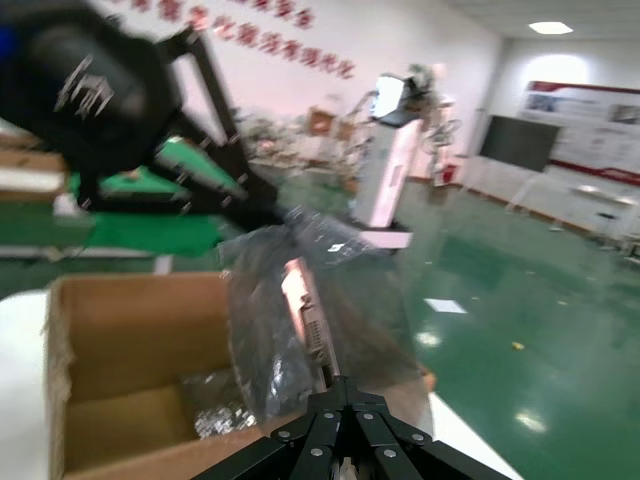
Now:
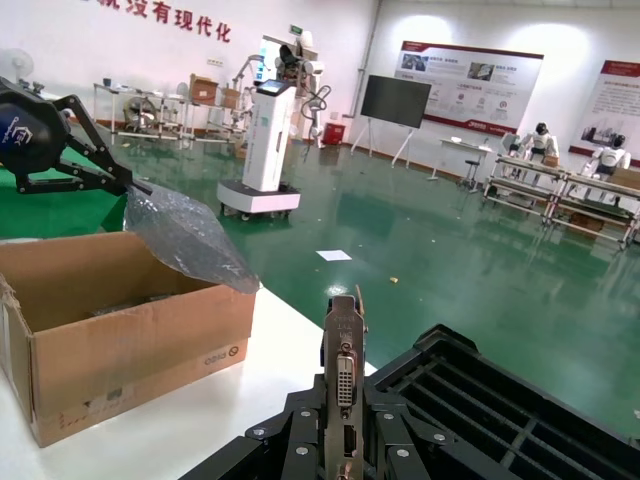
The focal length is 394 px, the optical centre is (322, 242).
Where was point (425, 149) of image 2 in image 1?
[549, 196]
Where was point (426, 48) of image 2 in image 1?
[559, 88]
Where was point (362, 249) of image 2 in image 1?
[474, 302]
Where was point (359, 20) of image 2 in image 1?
[483, 59]
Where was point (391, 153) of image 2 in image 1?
[508, 198]
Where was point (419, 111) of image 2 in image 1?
[544, 155]
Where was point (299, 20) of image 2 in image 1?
[421, 58]
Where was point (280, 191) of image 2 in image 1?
[390, 228]
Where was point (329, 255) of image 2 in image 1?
[440, 305]
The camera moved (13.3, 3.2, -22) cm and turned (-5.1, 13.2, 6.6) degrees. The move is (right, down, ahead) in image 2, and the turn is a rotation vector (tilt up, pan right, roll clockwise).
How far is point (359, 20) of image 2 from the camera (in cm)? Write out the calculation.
Same point in image 1: (483, 59)
Lens distortion: small
Corrected for the turn = (483, 59) rotated by (5.1, -13.2, -6.6) degrees = (366, 15)
Parallax in x = 366 − 359 = 7 px, too small to triangulate
Depth by eye ≈ 760.4 cm
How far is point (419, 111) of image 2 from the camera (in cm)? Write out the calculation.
Same point in image 1: (544, 155)
Lens distortion: small
Corrected for the turn = (544, 155) rotated by (5.1, -13.2, -6.6) degrees = (428, 109)
Parallax in x = 428 − 419 = 9 px, too small to triangulate
Depth by eye ≈ 680.6 cm
